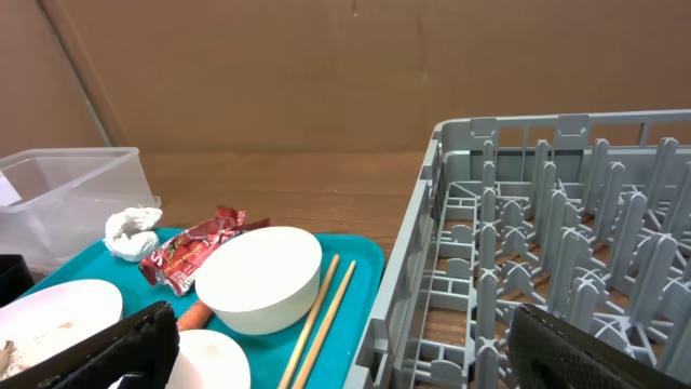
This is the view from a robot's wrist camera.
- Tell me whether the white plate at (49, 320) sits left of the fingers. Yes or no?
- Yes
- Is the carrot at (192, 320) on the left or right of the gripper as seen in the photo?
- Left
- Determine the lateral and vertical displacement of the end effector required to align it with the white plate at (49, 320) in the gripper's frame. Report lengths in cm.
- 31.3 centimetres to the left / 20.4 centimetres down
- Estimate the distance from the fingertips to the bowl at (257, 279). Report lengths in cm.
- ~25.1 centimetres
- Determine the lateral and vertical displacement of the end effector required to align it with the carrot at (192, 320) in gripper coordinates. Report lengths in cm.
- 13.8 centimetres to the left / 16.7 centimetres down
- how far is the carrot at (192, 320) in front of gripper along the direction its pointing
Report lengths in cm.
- ~16.9 centimetres
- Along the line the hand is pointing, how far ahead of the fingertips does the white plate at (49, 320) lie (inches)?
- ~8.1 inches
